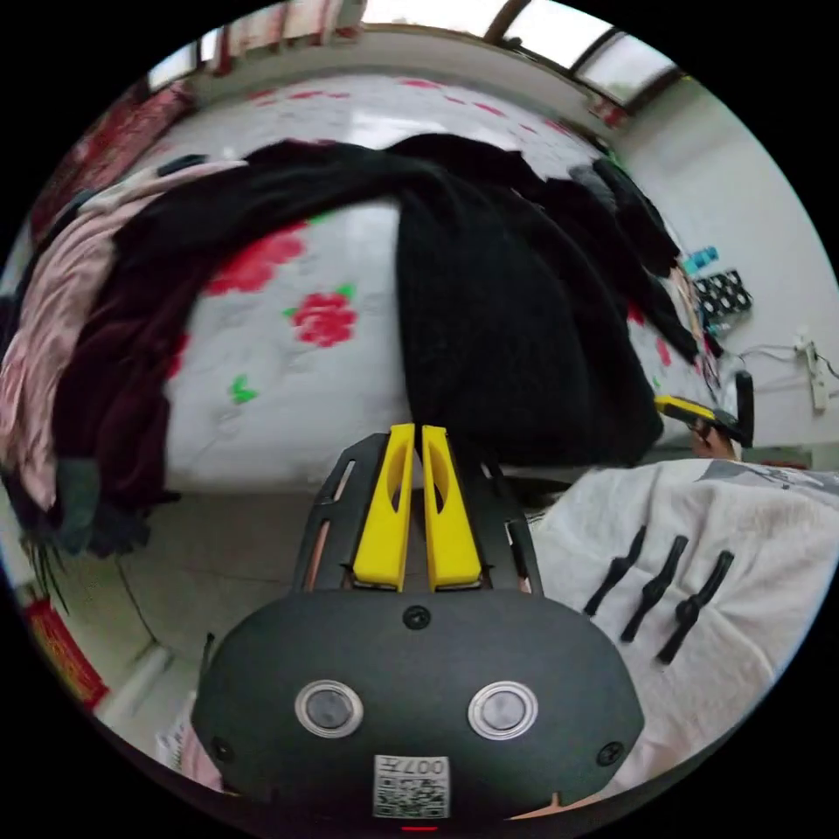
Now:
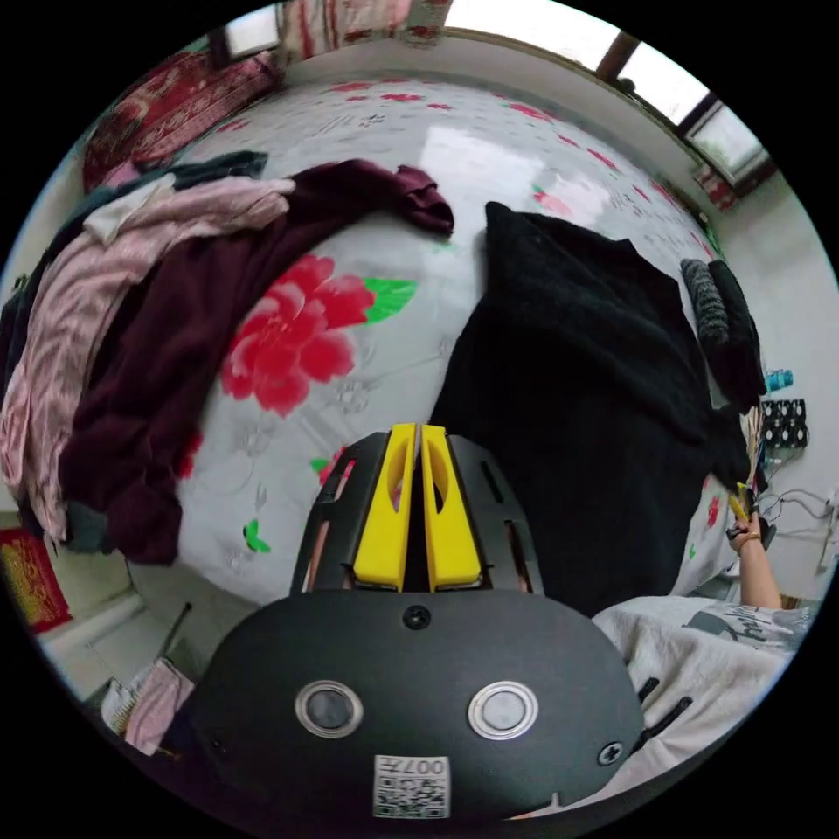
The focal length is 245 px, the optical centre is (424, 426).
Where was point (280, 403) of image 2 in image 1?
[256, 284]
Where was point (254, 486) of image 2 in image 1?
[238, 350]
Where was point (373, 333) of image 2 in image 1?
[322, 228]
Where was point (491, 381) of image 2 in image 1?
[414, 233]
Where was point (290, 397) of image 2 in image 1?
[264, 277]
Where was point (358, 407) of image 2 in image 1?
[319, 268]
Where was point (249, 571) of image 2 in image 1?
[235, 438]
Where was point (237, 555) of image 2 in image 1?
[222, 426]
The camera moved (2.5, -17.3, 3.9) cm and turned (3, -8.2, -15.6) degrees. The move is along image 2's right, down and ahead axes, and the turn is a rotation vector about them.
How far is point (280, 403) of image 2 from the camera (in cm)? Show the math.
Same point in image 1: (256, 284)
Lens distortion: too large to triangulate
Depth by eye ≈ 21.1 cm
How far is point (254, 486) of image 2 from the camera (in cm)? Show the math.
Same point in image 1: (238, 350)
Lens distortion: too large to triangulate
Depth by eye ≈ 20.1 cm
